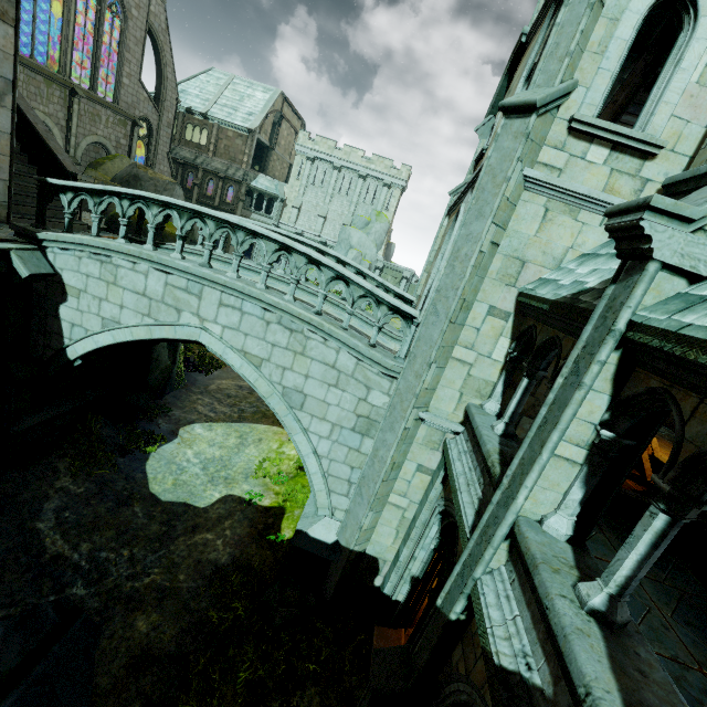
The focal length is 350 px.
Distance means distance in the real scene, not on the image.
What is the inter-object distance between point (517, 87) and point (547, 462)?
9.54 meters

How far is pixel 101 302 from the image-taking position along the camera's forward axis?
8164mm

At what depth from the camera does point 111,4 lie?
83.1ft

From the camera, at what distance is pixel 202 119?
40.5 metres

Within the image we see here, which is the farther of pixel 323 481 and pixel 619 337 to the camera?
pixel 323 481

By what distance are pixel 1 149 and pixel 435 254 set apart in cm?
1220

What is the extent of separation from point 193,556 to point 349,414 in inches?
222

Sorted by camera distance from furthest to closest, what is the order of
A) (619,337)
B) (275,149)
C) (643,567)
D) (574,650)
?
1. (275,149)
2. (619,337)
3. (643,567)
4. (574,650)

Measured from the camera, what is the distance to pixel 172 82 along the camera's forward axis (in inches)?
1283

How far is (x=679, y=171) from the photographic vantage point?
5.73 m

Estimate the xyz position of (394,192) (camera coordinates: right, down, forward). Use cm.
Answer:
(491, -1907, 4194)

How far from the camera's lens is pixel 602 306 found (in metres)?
3.59

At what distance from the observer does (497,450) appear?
5320 mm

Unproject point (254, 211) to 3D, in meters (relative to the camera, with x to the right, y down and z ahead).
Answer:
(-11.86, -17.03, 42.41)

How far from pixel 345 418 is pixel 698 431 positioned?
6.12m

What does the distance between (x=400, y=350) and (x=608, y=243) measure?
161 inches

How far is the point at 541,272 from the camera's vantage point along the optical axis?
6.39m

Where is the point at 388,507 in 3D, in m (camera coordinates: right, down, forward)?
(0.80, 3.52, 8.08)

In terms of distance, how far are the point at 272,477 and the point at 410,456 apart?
6.00 metres

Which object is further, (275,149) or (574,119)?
(275,149)

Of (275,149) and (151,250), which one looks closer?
(151,250)

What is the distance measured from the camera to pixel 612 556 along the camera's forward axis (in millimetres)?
5445

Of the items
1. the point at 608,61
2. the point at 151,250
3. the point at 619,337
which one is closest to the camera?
the point at 619,337
